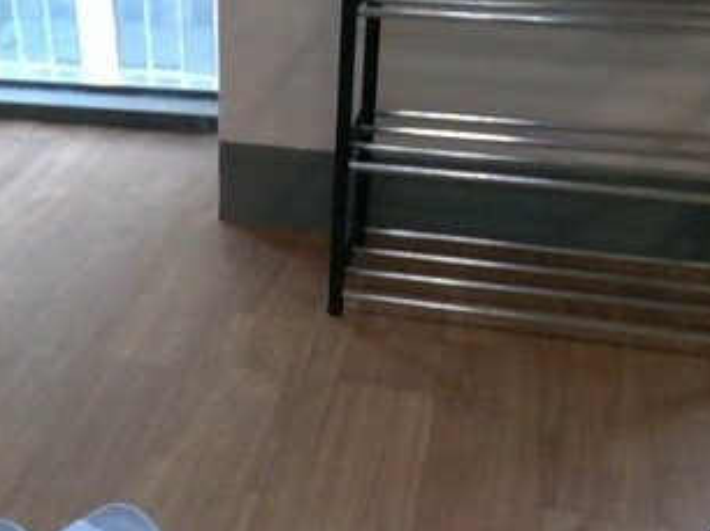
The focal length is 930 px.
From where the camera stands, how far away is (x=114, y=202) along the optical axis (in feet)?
4.577

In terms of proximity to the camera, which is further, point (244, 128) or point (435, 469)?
point (244, 128)

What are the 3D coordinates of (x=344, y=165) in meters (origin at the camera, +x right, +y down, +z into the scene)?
(-0.014, -0.113, 1.083)

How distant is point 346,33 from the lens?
102.8 cm

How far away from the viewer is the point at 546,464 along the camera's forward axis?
2.986ft

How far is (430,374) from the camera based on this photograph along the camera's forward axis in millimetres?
1040

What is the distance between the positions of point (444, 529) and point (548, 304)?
0.451 meters

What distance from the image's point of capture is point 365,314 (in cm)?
114.6

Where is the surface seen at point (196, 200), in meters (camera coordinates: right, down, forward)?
(-0.245, -0.099, 1.414)

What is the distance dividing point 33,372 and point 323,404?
1.056 ft

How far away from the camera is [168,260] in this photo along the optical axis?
123.7 centimetres

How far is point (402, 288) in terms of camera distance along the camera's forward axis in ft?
3.962

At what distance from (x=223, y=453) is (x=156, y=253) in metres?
0.445

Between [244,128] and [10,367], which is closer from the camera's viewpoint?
[10,367]

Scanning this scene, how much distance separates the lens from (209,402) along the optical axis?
958 millimetres

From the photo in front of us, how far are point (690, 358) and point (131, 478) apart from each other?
65.9 cm

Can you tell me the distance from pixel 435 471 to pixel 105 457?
317 millimetres

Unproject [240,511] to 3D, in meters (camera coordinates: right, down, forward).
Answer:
(-0.103, 0.222, 0.814)

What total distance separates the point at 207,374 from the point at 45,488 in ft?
0.786

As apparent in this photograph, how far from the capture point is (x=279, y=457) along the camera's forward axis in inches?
34.83
